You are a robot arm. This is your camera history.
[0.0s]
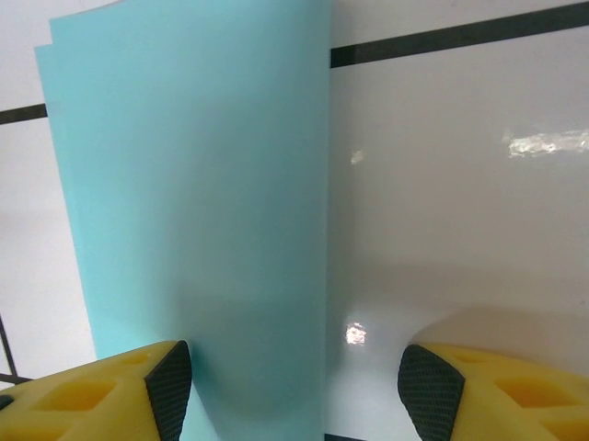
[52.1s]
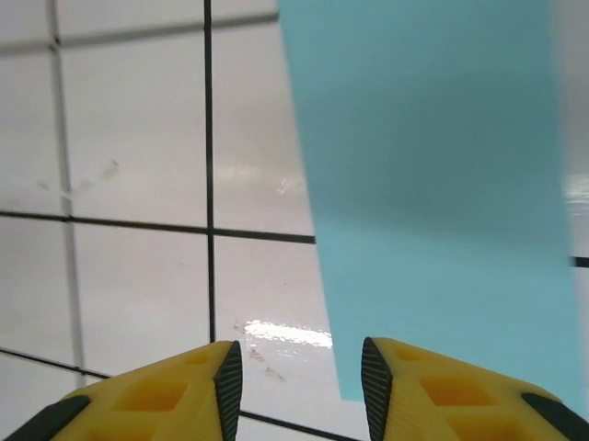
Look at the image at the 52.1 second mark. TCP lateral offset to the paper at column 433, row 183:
Right 6 cm
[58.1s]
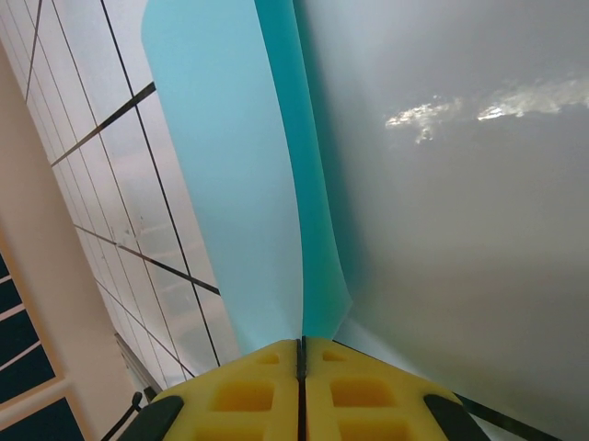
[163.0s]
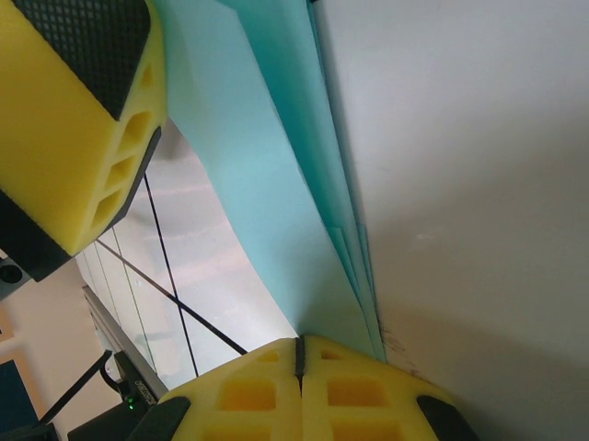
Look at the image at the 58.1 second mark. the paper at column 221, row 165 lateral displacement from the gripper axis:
Left 3 cm
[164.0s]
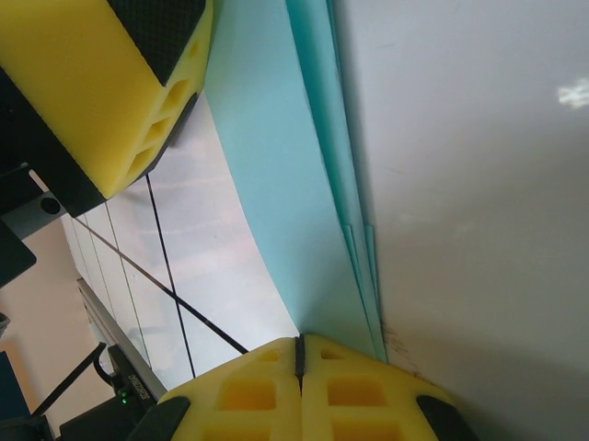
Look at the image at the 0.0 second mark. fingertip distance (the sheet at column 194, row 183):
5 cm
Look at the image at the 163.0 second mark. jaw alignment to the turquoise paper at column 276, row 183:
Left 1 cm and up 4 cm
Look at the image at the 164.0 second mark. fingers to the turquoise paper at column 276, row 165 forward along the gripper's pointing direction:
1 cm
